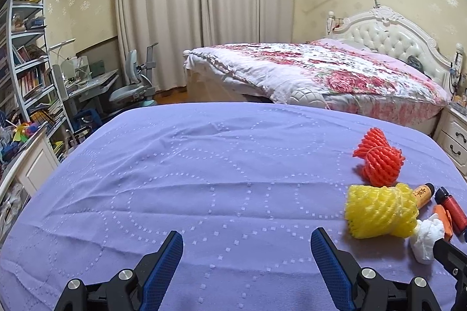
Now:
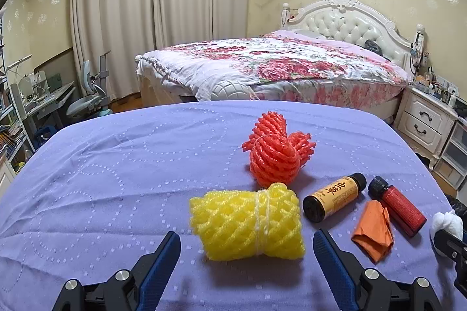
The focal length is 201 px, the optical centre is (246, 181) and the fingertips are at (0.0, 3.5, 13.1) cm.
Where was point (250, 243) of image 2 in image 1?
[391, 222]
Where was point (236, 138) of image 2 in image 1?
[337, 144]
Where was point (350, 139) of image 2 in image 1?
[415, 155]
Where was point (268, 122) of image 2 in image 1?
[377, 136]
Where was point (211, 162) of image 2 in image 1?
[323, 162]
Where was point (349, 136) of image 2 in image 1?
[414, 153]
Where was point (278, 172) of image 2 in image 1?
[388, 176]
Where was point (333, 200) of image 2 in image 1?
[420, 201]
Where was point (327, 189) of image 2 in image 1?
[416, 192]
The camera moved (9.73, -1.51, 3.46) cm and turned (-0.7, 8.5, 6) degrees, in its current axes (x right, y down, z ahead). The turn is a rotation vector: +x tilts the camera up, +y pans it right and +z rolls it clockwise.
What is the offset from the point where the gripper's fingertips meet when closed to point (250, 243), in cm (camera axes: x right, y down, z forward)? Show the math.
Same point in image 1: (391, 222)
Lens distortion: too large to triangulate
Estimated depth ≈ 11.1 cm
Right of the camera = (x - centre x) * depth / focal length = (250 - 246) * 11.1 / 201 = 0.2 cm
Down from the camera = (y - centre y) * depth / focal length = (243 - 181) * 11.1 / 201 = 3.4 cm
From the fingertips = (right, down, depth) - fingertips = (0.2, 3.4, 11.1) - (0.0, 3.5, 13.1) = (0.2, -0.1, -2.0) cm
Between the fingers? yes
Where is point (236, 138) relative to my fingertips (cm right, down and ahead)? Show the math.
Same point in image 1: (337, 144)
Lens distortion: too large to triangulate
Estimated depth ≈ 25.0 cm
Right of the camera ≈ -1.2 cm
Down from the camera ≈ -5.5 cm
From the fingertips = (right, down, depth) - fingertips = (-1.2, -5.5, 25.0) - (0.0, 3.5, 13.1) = (-1.2, -9.0, 11.9) cm
Between the fingers? no
